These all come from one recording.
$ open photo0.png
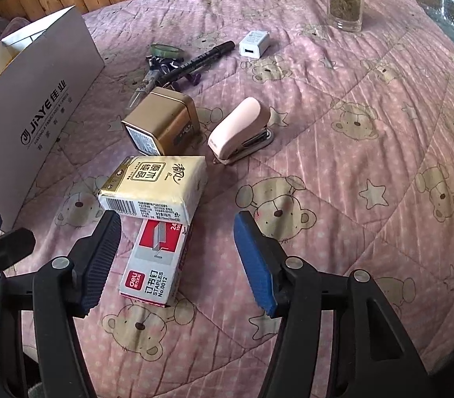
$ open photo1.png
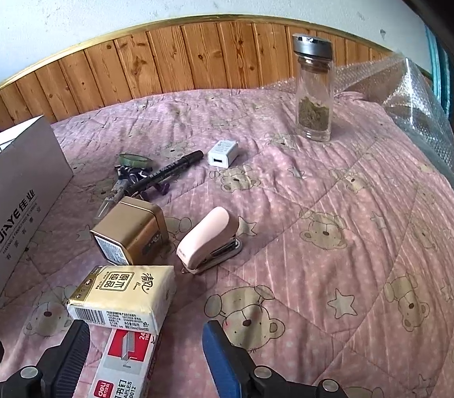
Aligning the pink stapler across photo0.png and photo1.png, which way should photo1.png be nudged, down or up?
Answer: up
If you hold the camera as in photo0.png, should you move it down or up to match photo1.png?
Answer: up
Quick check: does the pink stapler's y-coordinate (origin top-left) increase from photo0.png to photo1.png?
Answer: yes
